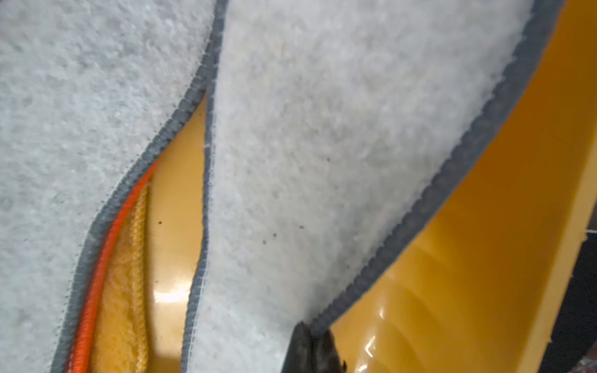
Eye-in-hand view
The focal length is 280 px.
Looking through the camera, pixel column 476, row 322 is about 11 cm away.
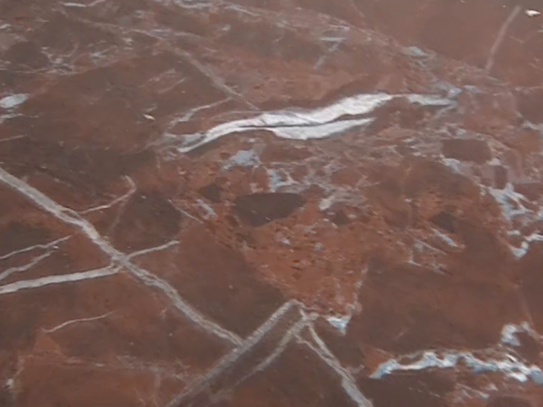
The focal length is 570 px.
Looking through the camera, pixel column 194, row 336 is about 19 cm away.
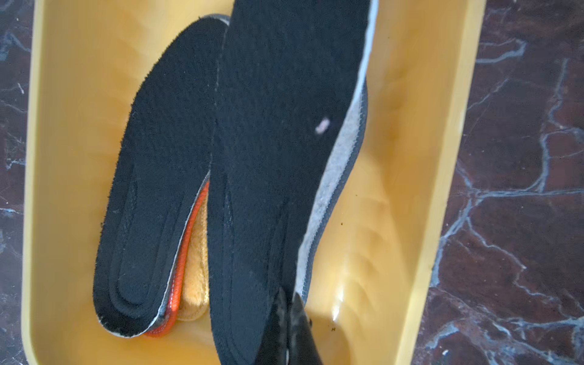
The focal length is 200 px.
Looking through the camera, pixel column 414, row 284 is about 11 cm away.
